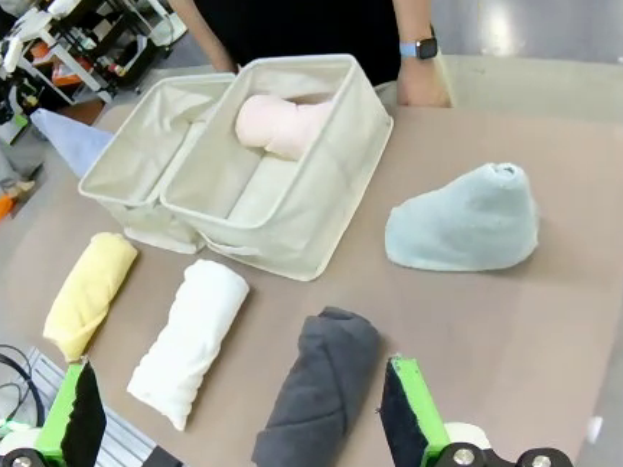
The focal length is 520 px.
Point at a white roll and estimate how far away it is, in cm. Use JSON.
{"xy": [170, 369], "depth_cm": 64.2}
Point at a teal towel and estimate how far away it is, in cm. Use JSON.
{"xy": [472, 225], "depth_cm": 47.1}
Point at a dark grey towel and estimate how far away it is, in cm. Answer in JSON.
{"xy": [322, 395], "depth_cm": 51.9}
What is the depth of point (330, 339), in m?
0.537
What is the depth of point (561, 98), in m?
1.598
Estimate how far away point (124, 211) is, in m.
0.837
